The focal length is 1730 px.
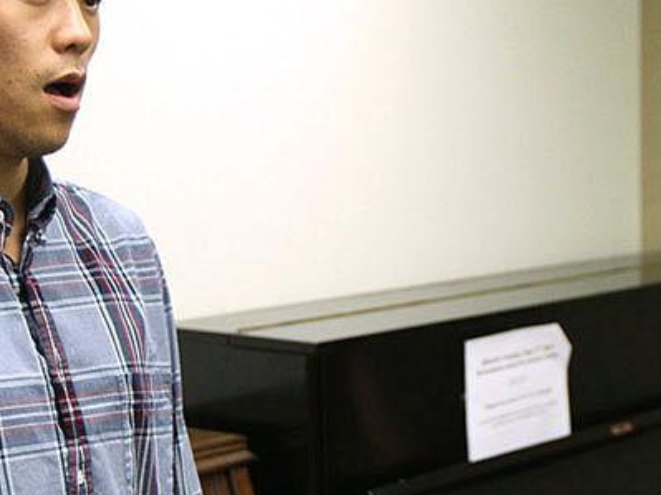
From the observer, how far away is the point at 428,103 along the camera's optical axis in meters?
3.80

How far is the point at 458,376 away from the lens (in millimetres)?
3216

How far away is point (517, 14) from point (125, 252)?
103 inches

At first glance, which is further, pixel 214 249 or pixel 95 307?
pixel 214 249

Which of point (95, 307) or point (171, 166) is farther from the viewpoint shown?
point (171, 166)

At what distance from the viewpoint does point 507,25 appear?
4009 millimetres

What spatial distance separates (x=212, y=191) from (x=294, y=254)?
0.88 feet

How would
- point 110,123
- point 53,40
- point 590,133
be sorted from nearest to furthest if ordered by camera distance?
point 53,40 → point 110,123 → point 590,133

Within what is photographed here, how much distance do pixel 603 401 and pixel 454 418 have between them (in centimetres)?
50

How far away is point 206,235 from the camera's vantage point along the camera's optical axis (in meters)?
3.31

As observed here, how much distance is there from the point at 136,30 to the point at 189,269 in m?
0.46

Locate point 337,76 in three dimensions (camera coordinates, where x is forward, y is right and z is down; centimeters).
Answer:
(357, 1, -35)

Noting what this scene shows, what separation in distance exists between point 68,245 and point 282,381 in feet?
4.93

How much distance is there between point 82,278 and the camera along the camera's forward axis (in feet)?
4.86

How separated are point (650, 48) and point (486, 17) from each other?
67 cm

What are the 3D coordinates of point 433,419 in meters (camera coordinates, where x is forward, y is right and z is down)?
(3.16, 0.19, 0.32)

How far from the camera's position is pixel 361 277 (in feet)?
12.0

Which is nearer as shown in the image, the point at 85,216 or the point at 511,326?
the point at 85,216

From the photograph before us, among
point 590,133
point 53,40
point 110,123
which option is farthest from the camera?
point 590,133

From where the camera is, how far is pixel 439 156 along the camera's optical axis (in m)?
3.84

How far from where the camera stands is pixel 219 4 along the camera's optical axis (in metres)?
3.30

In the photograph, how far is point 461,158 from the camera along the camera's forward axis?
12.8 ft

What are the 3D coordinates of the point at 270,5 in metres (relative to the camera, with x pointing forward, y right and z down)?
(3.42, -0.12, -0.48)
